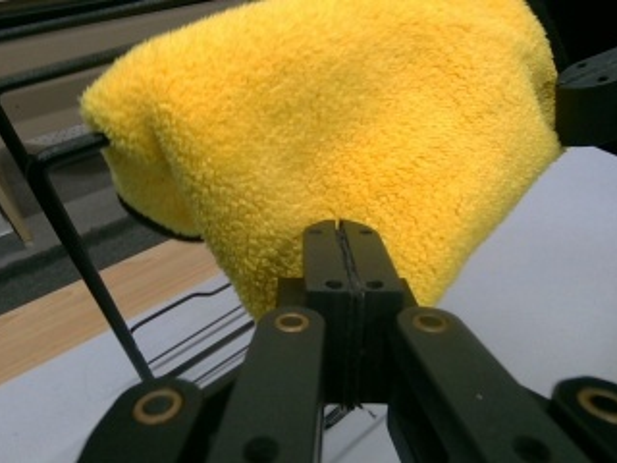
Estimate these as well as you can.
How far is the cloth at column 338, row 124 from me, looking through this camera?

10.6 centimetres.

